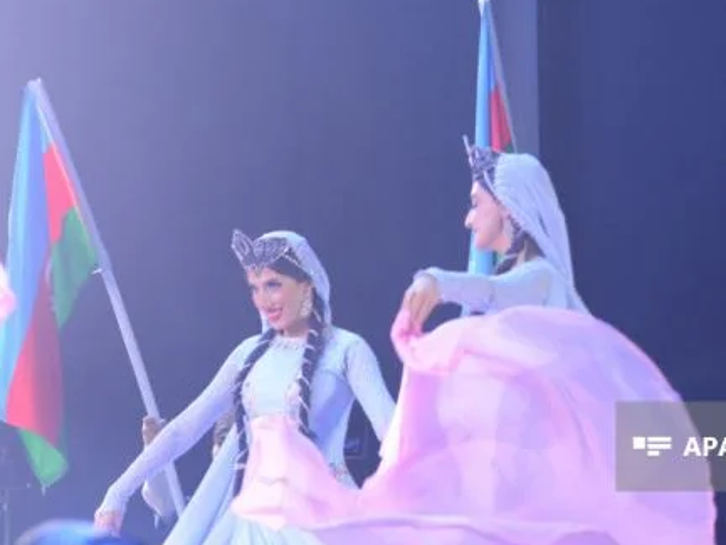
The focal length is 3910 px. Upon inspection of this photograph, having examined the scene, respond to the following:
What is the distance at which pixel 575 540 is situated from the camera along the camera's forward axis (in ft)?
33.4

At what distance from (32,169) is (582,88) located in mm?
2396

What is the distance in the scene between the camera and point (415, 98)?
1334 centimetres

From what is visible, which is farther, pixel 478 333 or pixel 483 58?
pixel 483 58

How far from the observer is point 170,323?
12679mm

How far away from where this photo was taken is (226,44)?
12.8m

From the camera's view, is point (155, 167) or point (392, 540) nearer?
point (392, 540)

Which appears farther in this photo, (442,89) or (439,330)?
(442,89)

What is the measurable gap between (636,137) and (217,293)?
2.05m

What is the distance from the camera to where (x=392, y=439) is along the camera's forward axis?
10742 millimetres

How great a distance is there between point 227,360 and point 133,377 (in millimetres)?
503

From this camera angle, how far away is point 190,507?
1181 centimetres

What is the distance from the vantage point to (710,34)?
14.1m

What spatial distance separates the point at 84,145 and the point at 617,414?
260 centimetres

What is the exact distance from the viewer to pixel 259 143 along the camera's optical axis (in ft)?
42.0

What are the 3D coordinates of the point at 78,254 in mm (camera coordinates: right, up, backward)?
(-923, 57, -12713)

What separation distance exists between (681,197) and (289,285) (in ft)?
6.80

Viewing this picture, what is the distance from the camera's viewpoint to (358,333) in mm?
12528

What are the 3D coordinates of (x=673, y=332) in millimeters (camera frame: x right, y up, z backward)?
(1094, -210, -13778)

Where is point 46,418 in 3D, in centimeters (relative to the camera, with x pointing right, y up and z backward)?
(-101, -46, -1245)

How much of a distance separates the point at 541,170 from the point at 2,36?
1807 mm
